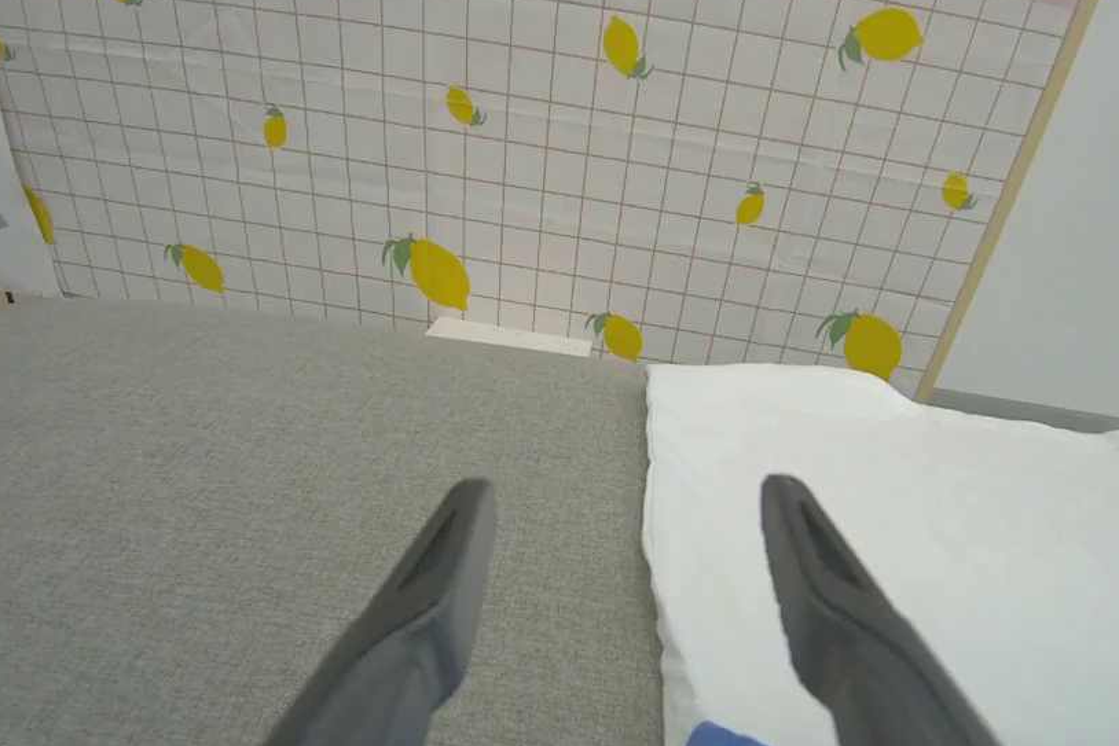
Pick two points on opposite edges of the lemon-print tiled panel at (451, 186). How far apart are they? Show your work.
Physical size ≈ 126.0 cm
Edge pixels: (28, 186), (1004, 186)
Apparent size = 1004 - 28 = 976 px
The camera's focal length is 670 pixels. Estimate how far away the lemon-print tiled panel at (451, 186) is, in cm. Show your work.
Depth = focal length · physical size / apparent size = 670 · 126.0 / 976 = 86.5 cm
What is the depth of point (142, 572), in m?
0.23
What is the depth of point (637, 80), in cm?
75.1
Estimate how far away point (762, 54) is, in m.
0.73
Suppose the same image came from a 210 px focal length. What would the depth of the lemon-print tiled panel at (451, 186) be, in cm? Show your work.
Depth = focal length · physical size / apparent size = 210 · 126.0 / 976 = 27.1 cm
